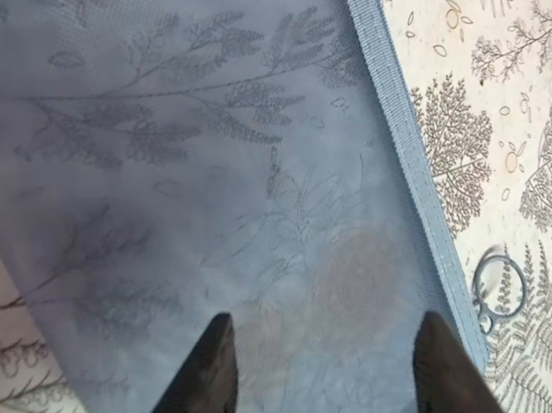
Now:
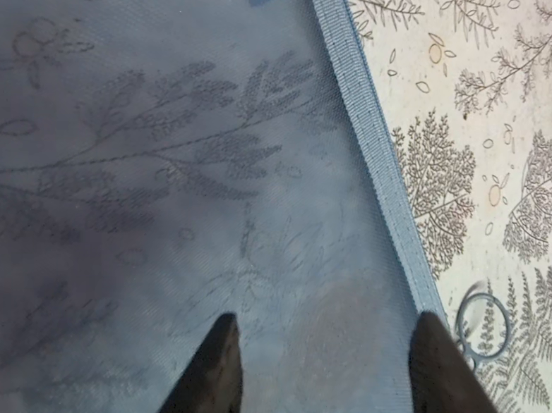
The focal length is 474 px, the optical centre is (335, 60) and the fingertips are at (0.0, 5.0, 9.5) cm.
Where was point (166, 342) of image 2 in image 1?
[198, 271]
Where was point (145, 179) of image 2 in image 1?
[179, 116]
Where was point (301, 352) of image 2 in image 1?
[324, 293]
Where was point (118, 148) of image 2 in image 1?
[155, 85]
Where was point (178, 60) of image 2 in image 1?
[209, 8]
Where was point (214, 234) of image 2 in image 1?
[242, 174]
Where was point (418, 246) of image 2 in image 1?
[436, 204]
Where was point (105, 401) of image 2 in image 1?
[144, 319]
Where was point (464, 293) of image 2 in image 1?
[482, 254]
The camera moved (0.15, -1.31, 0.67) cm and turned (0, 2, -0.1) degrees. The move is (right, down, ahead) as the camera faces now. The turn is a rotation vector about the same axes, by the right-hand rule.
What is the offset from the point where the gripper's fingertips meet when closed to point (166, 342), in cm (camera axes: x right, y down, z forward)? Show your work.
Match in image 1: (198, 271)
Lens distortion: small
With the camera's turn undone = (198, 271) rotated by (0, -2, 0.1) degrees = (180, 273)
Shift in y = 273 - 342 = -69 px
Pixels from centre = 273 - 60 = 213 px
Depth = (focal length * move down - pixels from centre * move ahead) / shift = (474 * (-1.31) - 213 * 0.67) / (-69) = (-620.94 - 142.71) / (-69) = -763.65 / (-69) = 11.1 cm
Right of the camera ≈ -3.9 cm
Down from the camera ≈ 6.2 cm
From the fingertips = (right, down, depth) - fingertips = (-3.9, 6.2, 11.1) - (0.0, 5.0, 9.5) = (-3.9, 1.2, 1.6) cm
Is that point where the fingertips would close? maybe
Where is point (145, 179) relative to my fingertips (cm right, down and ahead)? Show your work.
Match in image 1: (179, 116)
Lens distortion: small
With the camera's turn undone = (179, 116) rotated by (0, -2, 0.1) degrees = (160, 116)
Shift in y = 116 - 179 = -63 px
Pixels from centre = 116 - 60 = 56 px
Depth = (focal length * move down - pixels from centre * move ahead) / shift = (474 * (-1.31) - 56 * 0.67) / (-63) = (-620.94 - 37.52) / (-63) = -658.46 / (-63) = 10.5 cm
Right of the camera ≈ -4.2 cm
Down from the camera ≈ 2.4 cm
From the fingertips = (right, down, depth) - fingertips = (-4.2, 2.4, 10.5) - (0.0, 5.0, 9.5) = (-4.2, -2.6, 1.0) cm
Is that point where the fingertips would close? no
